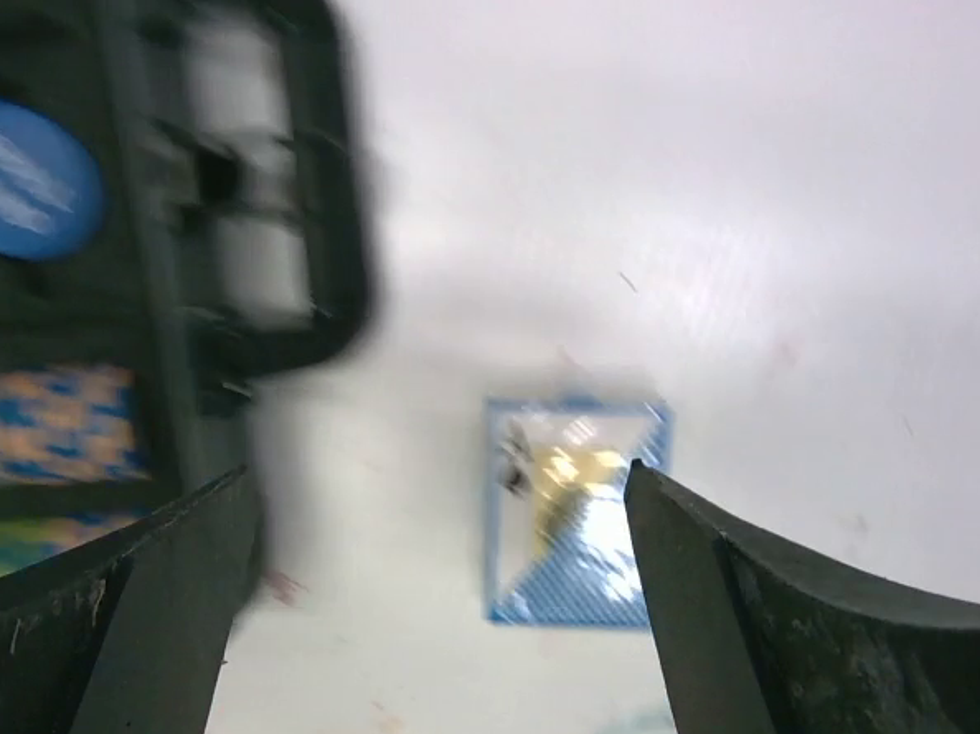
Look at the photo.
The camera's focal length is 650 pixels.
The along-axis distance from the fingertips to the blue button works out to 10.9 cm.
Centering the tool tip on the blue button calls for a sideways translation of 14.0 cm left.
